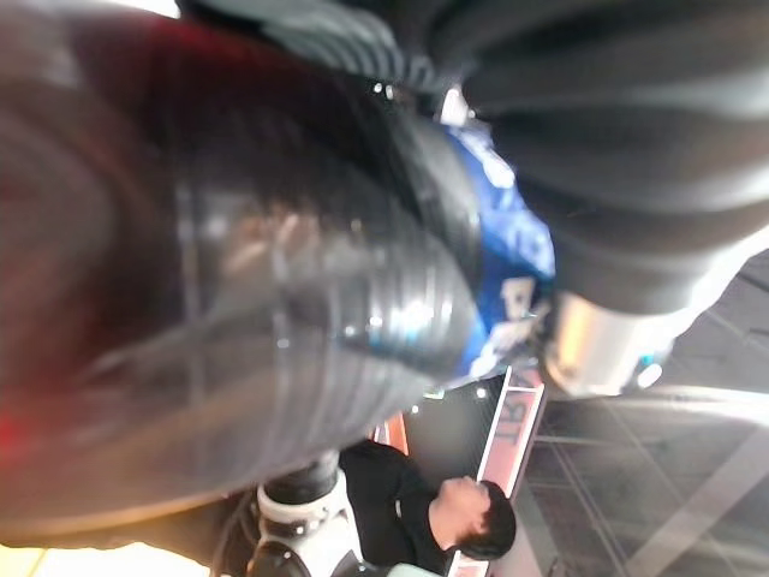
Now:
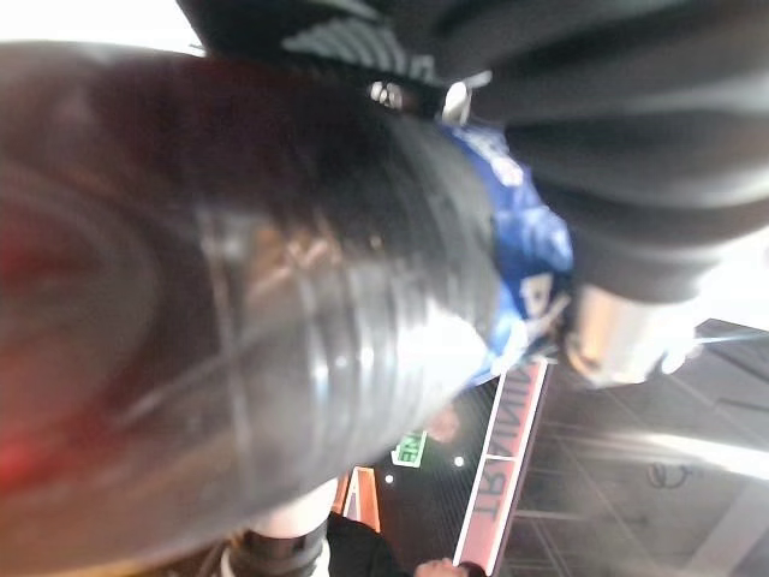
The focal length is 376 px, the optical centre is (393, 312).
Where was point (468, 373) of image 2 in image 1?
moved
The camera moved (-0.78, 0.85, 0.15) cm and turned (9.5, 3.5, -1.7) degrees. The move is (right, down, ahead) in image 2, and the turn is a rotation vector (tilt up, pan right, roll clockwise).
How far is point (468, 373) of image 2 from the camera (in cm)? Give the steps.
In image 1: it moved, so can't triangulate
Estimated depth ≈ 8.8 cm
